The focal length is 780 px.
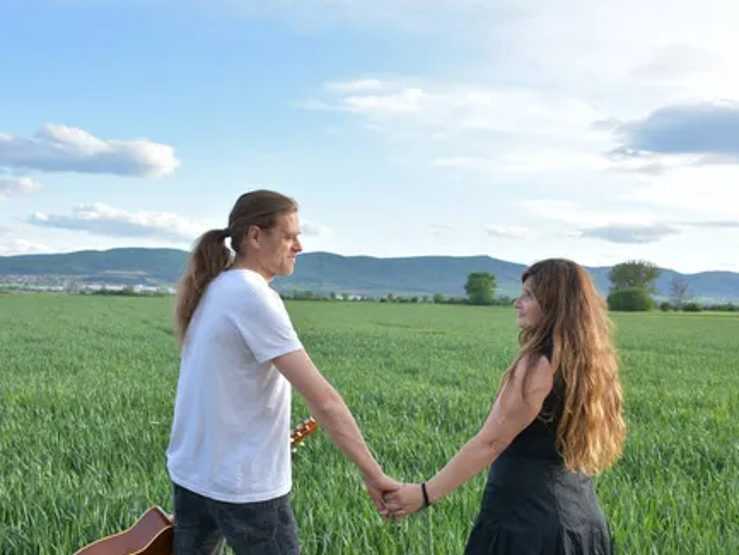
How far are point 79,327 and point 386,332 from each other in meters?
14.2

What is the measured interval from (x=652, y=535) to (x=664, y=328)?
46.6 meters

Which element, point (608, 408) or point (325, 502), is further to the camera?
point (325, 502)

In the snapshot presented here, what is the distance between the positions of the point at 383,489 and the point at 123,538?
1.10m

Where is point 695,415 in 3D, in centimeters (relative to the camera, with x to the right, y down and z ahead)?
(476, 203, 1143)

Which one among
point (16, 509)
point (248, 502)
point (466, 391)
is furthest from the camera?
point (466, 391)

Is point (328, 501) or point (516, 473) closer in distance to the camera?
point (516, 473)

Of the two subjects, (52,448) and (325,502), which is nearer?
(325,502)

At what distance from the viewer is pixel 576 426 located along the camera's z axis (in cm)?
297

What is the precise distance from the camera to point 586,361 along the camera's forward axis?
3.01m

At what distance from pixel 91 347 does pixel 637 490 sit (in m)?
20.2

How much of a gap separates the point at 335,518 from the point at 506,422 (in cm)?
217

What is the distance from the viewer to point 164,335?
3067 centimetres

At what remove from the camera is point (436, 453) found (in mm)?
8045

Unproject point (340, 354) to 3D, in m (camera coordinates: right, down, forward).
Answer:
(-0.85, 2.25, 22.60)

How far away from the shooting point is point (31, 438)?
8.33 meters

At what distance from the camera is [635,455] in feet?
26.7

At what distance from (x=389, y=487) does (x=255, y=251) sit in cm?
117

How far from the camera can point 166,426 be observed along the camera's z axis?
9.33 m

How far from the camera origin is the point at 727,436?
961 cm

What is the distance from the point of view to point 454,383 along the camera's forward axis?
607 inches

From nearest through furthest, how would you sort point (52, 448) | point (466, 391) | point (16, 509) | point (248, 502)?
point (248, 502) < point (16, 509) < point (52, 448) < point (466, 391)

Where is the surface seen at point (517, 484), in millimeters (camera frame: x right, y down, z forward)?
(578, 805, 3019)
